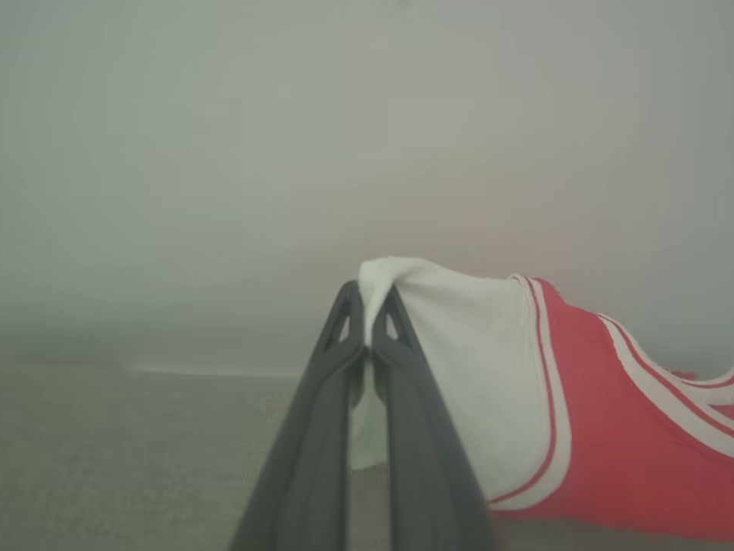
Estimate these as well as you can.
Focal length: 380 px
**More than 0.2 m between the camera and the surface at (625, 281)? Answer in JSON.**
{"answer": true}

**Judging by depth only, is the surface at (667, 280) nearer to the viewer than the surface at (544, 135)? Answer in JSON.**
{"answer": false}

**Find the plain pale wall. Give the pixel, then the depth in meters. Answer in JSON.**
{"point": [205, 152], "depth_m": 0.318}

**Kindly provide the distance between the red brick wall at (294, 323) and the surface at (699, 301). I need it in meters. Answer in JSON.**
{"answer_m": null}

